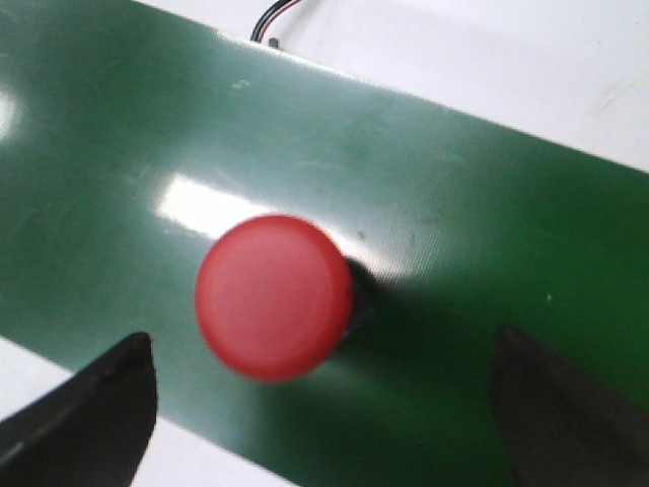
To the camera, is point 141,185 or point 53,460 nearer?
point 53,460

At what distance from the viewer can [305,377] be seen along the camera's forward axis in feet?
0.61

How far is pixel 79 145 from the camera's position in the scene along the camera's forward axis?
210 mm

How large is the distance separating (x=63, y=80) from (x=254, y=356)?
0.553 feet

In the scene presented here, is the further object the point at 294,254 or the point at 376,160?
the point at 376,160

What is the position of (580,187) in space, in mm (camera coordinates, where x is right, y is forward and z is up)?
(94, 182, 16)

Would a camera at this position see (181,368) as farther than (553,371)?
Yes

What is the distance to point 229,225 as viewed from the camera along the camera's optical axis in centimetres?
19.7

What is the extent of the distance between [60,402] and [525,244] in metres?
0.15

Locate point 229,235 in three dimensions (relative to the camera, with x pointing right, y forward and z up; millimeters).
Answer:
(-21, 117, -1)

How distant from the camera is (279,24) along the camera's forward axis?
281mm

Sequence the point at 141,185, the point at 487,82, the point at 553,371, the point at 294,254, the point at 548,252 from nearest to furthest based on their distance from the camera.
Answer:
the point at 553,371 → the point at 294,254 → the point at 548,252 → the point at 141,185 → the point at 487,82

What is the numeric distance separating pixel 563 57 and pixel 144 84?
0.677ft

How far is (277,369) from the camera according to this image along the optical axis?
0.11m

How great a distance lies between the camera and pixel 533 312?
0.18 m

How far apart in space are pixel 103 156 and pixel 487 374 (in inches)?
6.78

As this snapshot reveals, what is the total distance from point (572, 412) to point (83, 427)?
81mm

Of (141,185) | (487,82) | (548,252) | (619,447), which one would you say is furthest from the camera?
(487,82)

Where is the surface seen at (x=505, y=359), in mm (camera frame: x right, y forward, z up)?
(40, 108, -27)

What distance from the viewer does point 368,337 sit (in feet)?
0.61

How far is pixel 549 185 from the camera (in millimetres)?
184

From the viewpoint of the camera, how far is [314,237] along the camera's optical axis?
114 mm

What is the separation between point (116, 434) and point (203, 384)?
99 millimetres
